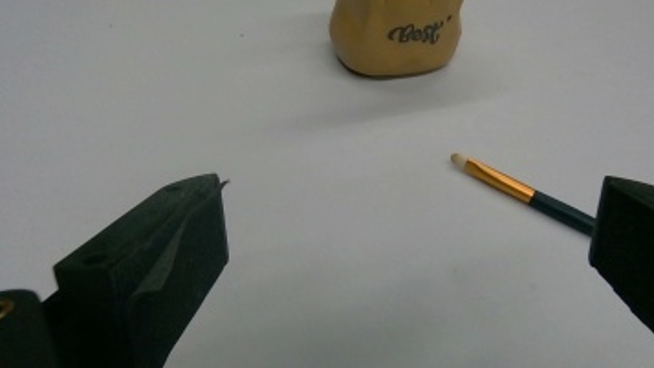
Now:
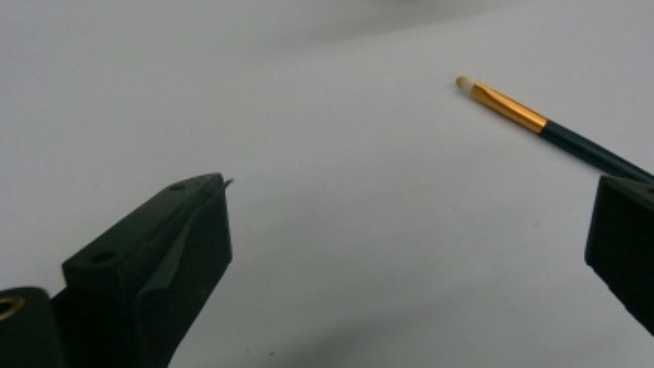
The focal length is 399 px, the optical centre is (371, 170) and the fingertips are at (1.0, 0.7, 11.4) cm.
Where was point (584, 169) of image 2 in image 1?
[574, 235]
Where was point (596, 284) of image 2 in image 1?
[595, 347]
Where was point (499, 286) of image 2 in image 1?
[499, 345]
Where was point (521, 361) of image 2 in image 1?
out of view
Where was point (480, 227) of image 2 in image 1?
[478, 289]
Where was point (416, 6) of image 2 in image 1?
[414, 96]
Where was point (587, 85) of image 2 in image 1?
[570, 161]
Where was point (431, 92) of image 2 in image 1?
[427, 168]
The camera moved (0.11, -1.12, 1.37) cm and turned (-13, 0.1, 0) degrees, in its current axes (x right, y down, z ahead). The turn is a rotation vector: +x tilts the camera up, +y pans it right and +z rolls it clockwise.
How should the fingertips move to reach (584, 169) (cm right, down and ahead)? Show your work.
In image 1: (574, 235)
Lens distortion: small
With the camera's turn undone = (574, 235) rotated by (13, -0.1, 0) degrees = (571, 144)
Parallax in y = 144 - 169 = -25 px
Pixels from centre = 144 - 170 = -26 px
Depth = (focal length * move down - pixels from centre * move ahead) / parallax = (399 * (-1.12) - (-26) * 1.37) / (-25) = (-446.88 - (-35.62)) / (-25) = -411.26 / (-25) = 16.5 cm
Right of the camera: about 9.0 cm
Down from the camera: about -0.1 cm
Offset = (right, down, depth) - fingertips = (9.0, -0.1, 16.5) - (1.0, 0.7, 11.4) = (8.0, -0.8, 5.1) cm
Would closing now pinch that exact spot? no
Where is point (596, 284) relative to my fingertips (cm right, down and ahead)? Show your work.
In image 1: (595, 347)
Lens distortion: small
With the camera's turn undone = (595, 347) rotated by (13, -0.1, 0) degrees = (579, 247)
Parallax in y = 247 - 284 = -37 px
Pixels from centre = 247 - 170 = 77 px
Depth = (focal length * move down - pixels from centre * move ahead) / parallax = (399 * (-1.12) - 77 * 1.37) / (-37) = (-446.88 - 105.49) / (-37) = -552.37 / (-37) = 14.9 cm
Right of the camera = (x - centre x) * depth / focal length = (596 - 371) * 14.9 / 399 = 8.4 cm
Down from the camera = (y - centre y) * depth / focal length = (284 - 170) * 14.9 / 399 = 4.3 cm
Offset = (right, down, depth) - fingertips = (8.4, 4.3, 14.9) - (1.0, 0.7, 11.4) = (7.4, 3.6, 3.5) cm
Would closing now pinch that exact spot? no
